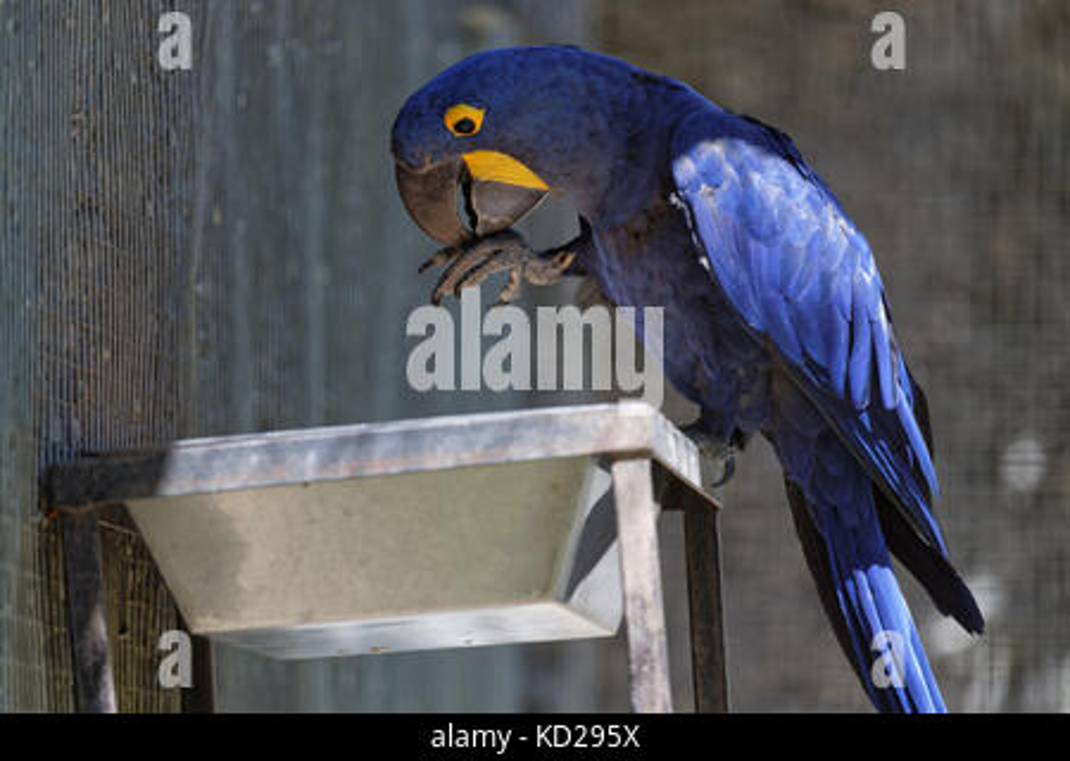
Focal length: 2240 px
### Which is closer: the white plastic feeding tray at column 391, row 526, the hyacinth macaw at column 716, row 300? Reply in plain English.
It looks like the white plastic feeding tray is nearer.

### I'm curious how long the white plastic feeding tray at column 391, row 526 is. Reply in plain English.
close to 0.37 meters

